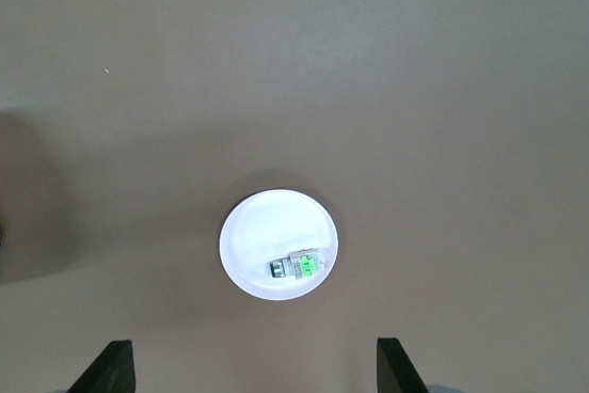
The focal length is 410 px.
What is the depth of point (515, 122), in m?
0.630
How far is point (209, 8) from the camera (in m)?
0.564
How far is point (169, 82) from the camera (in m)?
0.587
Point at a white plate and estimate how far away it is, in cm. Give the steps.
Pixel: (274, 223)
Edge pixels: (220, 244), (337, 244)
Span in pixels = 337 - 220 = 117 px
Actual span ≈ 18.4 cm
Depth = focal length * actual span / span in pixels = 410 * 18.4 / 117 = 64.5 cm
